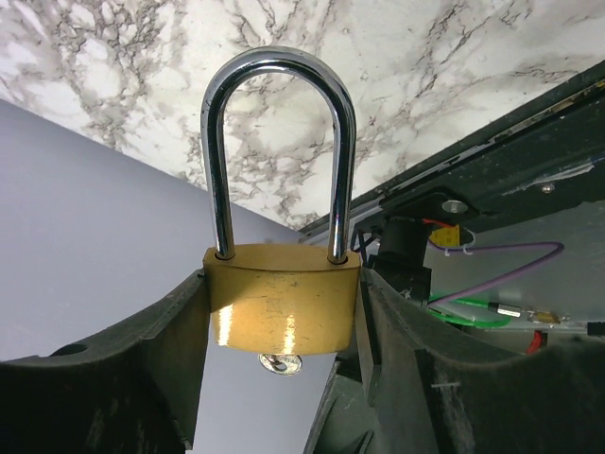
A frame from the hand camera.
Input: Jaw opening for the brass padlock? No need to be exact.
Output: Roughly 5 centimeters.
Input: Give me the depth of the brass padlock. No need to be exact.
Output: Roughly 13 centimeters.
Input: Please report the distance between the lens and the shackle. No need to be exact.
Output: Roughly 10 centimeters.
